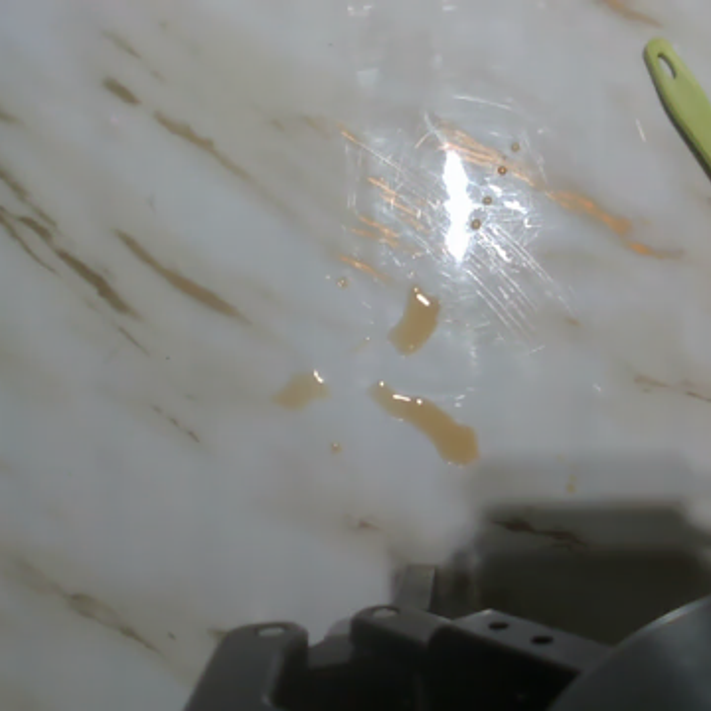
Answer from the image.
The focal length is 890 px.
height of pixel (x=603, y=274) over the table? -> Approx. 0.0 in
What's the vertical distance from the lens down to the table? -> Approx. 16.8 in
